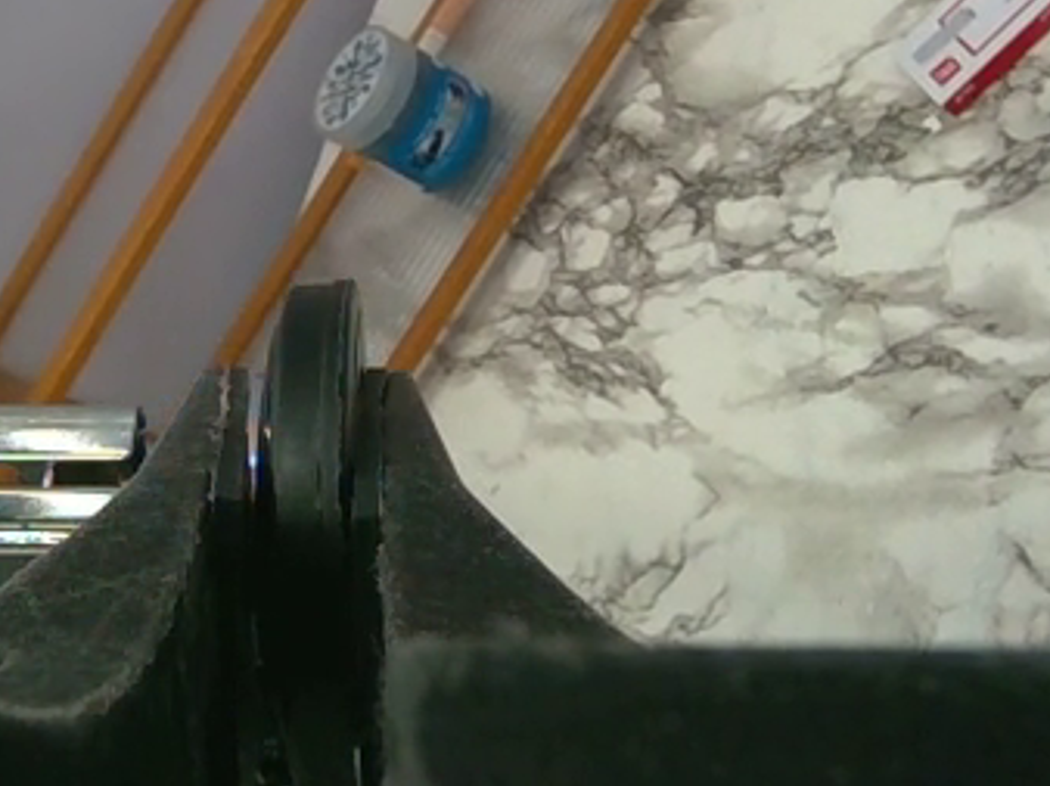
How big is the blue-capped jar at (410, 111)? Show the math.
Real size: about 8.7 cm
Endpoints: (330, 71), (480, 146)
Size in the image = sqrt((480 - 330)^2 + (146 - 71)^2) = 168 px
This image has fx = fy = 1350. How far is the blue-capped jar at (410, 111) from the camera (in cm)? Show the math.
Depth = focal length * real size / size in the image = 1350 * 8.7 / 168 = 69.9 cm
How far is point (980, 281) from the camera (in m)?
0.450
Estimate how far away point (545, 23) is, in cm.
71.4
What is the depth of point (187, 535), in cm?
9.5
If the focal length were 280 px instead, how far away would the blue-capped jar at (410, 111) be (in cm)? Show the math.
Depth = focal length * real size / size in the image = 280 * 8.7 / 168 = 14.5 cm
